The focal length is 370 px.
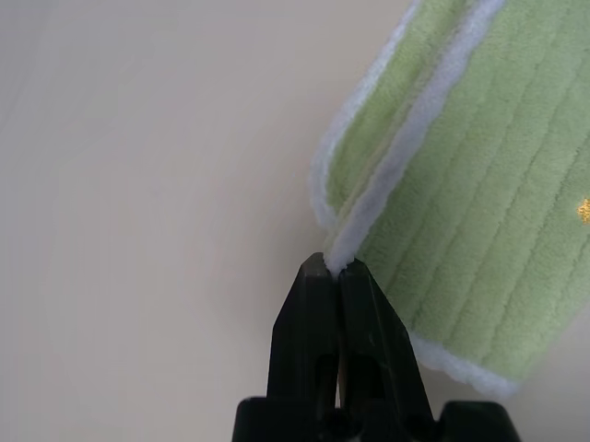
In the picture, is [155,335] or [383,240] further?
[155,335]

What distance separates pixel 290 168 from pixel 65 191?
0.661ft

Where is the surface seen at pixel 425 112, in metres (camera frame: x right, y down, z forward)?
(0.049, -0.043, 0.138)

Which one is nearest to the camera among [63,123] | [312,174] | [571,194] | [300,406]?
[300,406]

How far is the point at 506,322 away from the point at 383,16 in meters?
0.160

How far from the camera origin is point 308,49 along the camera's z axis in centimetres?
20.9

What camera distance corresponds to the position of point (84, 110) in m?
0.290

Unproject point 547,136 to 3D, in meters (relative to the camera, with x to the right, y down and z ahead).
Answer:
(0.093, -0.033, 0.135)

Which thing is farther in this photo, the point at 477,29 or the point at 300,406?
the point at 477,29

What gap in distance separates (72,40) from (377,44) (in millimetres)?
261

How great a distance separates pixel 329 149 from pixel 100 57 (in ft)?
0.700

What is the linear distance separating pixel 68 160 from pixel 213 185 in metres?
0.148

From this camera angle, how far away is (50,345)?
0.959 ft

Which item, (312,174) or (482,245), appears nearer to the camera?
(482,245)

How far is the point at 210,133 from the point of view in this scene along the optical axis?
23.5cm

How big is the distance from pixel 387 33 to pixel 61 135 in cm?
26.8

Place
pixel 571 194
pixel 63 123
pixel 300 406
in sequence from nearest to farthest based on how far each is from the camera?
pixel 300 406 < pixel 571 194 < pixel 63 123

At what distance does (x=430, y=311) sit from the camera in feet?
0.466

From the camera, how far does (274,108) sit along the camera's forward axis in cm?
21.6

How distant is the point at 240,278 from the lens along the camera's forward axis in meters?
0.220

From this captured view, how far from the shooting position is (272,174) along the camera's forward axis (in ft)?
0.703

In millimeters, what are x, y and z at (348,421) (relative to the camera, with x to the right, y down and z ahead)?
(9, 33, 63)

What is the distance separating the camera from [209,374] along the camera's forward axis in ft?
0.739
